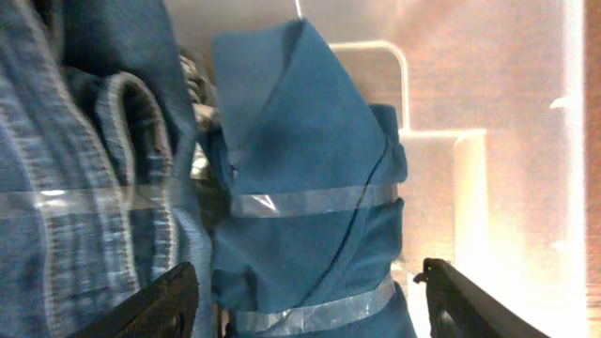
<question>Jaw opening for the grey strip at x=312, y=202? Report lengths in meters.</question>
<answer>around 0.012 m</answer>
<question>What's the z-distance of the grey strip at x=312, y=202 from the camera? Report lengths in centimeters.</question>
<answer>around 16.4 cm</answer>
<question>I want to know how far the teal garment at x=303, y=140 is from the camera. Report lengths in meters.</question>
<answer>around 0.165 m</answer>
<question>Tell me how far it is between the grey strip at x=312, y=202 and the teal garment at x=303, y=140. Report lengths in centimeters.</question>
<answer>around 3.4 cm</answer>
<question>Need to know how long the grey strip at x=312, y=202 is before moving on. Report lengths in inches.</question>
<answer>around 3.9 in</answer>
